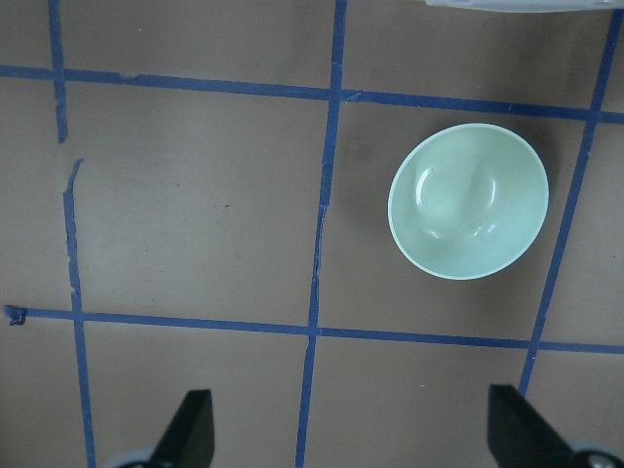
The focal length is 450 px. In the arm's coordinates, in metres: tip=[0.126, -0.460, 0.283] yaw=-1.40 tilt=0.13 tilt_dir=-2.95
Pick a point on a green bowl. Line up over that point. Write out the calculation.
Green bowl: pixel (469, 199)
Where the gripper would land: (325, 220)
Offset right in the picture ≈ 0.138 m
Offset up in the picture ≈ 0.018 m
Picture right, in the arm's axes = (cos(yaw), sin(yaw)) = (cos(-1.40), sin(-1.40)) = (0.170, -0.985)
Picture up, in the arm's axes = (-sin(yaw), cos(yaw)) = (0.985, 0.170)
Move = offset right * picture right + offset up * picture up = 0.138 * (0.170, -0.985) + 0.018 * (0.985, 0.170) = (0.041, -0.133) m
New position = tip + move = (0.126, -0.460) + (0.041, -0.133) = (0.167, -0.593) m
Length of the move = sqrt(0.041^2 + (-0.133)^2) = 0.139 m
Already lined up (within 0.02 m)? 0.139 >= 0.02, so no
